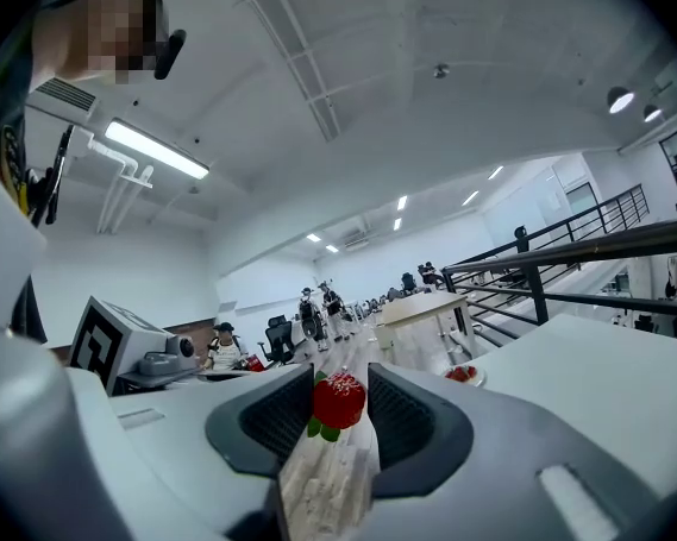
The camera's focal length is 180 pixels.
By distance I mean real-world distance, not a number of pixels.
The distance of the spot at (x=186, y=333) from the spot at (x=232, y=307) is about 1.02 m.
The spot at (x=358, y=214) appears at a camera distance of 2.57 m.
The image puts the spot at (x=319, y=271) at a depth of 6.20 m.
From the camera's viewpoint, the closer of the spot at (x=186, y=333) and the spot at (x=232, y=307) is the spot at (x=186, y=333).
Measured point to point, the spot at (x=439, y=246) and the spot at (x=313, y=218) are 4.47 m apart.
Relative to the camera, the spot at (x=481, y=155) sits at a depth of 2.00 m.
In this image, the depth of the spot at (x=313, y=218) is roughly 2.60 m.
